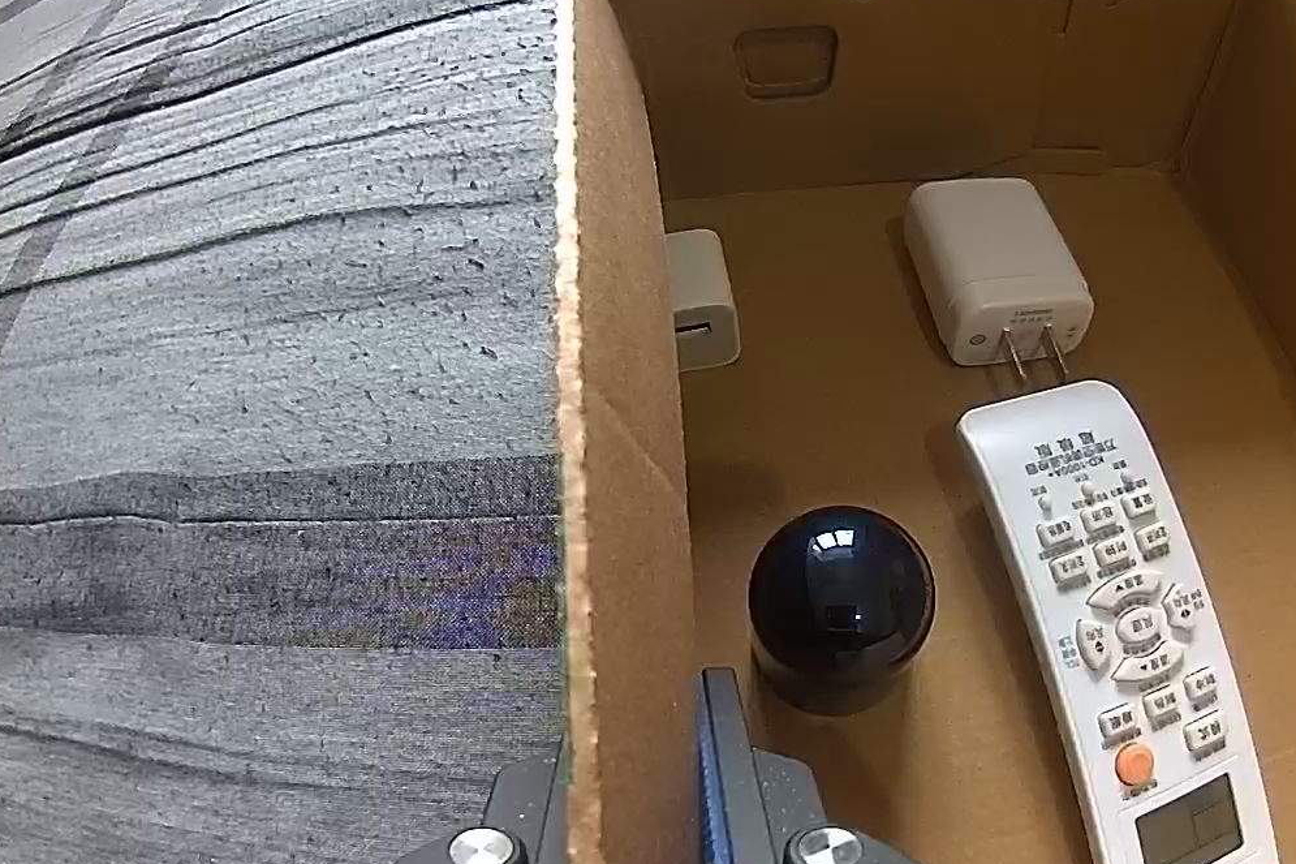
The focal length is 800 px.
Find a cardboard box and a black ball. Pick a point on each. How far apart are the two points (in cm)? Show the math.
Cardboard box: at (1011, 48), depth ≈ 20.2 cm
Black ball: at (838, 589), depth ≈ 14.6 cm
Offset across the image ≈ 17.1 cm
Depth offset = 20.2 − 14.6 = 5.6 cm
Distance = √(offset across the image² + depth offset²) = √(17.1² + 5.6²) = 18.0 cm
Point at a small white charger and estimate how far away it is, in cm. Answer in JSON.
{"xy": [997, 266], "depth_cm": 19.4}
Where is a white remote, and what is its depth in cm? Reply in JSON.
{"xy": [1084, 512], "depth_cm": 16.2}
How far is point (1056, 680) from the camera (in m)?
0.15
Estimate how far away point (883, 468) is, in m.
0.20
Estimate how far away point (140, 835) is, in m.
0.17
